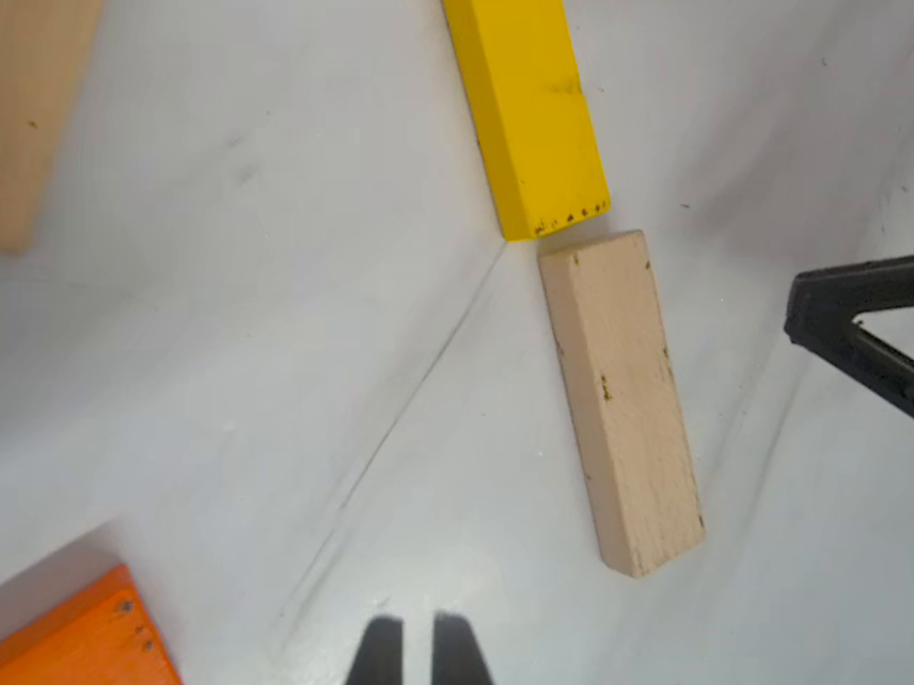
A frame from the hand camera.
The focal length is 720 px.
**Question:** Does the broad beige block at x=610, y=346 measure less than 20 millimetres from side to side?
**Answer:** No.

**Question:** Depth reading at the broad beige block at x=610, y=346, in millimeters?
**Answer:** About 199 millimetres.

**Question:** how big is the broad beige block at x=610, y=346 lengthwise
Give it in millimeters.
**Answer:** About 88 millimetres.

